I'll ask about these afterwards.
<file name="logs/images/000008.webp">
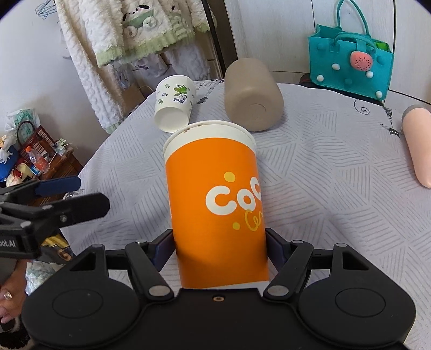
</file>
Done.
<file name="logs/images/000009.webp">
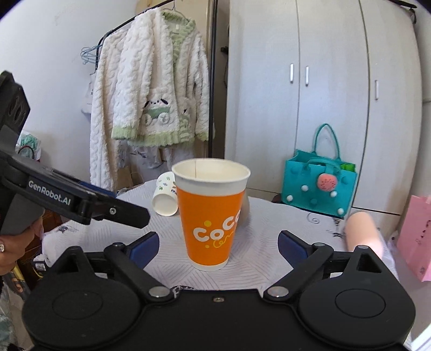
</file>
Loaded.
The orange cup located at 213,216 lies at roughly 21.5 cm from the camera.
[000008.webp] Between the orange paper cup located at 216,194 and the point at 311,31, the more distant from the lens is the point at 311,31.
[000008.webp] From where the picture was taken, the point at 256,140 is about 24.9 cm away.
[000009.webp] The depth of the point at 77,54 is 90.2 cm.
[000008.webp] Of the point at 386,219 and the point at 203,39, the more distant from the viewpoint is the point at 203,39.
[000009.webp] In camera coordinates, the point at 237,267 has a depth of 26.2 cm.
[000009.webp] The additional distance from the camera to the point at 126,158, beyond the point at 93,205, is 135.8 cm.
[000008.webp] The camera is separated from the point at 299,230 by 16.8 cm.
